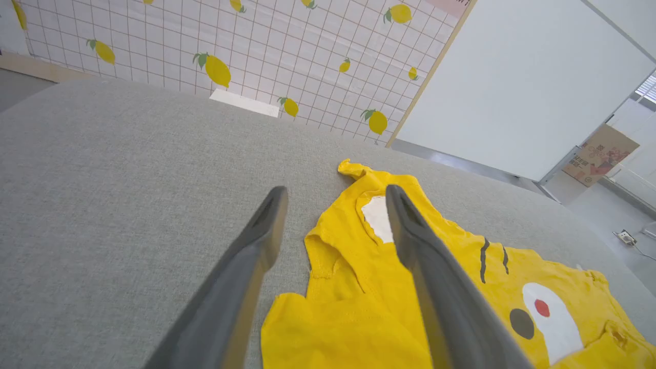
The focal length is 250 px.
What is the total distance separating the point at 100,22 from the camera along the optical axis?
683 millimetres

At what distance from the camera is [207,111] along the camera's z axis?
35.3 centimetres

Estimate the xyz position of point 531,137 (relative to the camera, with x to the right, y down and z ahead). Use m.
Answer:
(1.080, -0.203, 1.286)

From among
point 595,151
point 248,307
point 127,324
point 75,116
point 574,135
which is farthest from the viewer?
point 595,151

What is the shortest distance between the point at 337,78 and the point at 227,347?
2.878 feet

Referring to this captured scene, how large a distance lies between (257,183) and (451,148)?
1.263 m

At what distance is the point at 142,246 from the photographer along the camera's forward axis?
18.4 centimetres

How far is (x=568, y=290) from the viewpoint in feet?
1.023

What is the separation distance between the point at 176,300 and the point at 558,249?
0.533 meters

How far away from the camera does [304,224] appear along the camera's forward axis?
0.248 meters

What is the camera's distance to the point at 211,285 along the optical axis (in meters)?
0.063

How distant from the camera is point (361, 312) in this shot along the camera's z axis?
0.183 meters

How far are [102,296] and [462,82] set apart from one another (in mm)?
1257

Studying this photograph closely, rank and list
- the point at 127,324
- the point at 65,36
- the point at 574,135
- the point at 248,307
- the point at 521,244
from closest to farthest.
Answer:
1. the point at 248,307
2. the point at 127,324
3. the point at 521,244
4. the point at 65,36
5. the point at 574,135

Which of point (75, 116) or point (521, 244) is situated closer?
point (75, 116)

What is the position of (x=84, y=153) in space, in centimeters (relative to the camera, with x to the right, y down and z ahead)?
(-23.2, -2.2, 23.0)

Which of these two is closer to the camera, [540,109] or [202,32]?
[202,32]

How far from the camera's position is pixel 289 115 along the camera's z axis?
3.005ft

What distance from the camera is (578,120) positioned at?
4.063 feet

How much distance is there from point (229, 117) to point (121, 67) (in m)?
0.707

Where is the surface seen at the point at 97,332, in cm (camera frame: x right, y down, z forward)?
(-13.8, 9.5, 14.1)

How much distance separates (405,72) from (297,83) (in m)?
0.368

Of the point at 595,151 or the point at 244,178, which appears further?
the point at 595,151
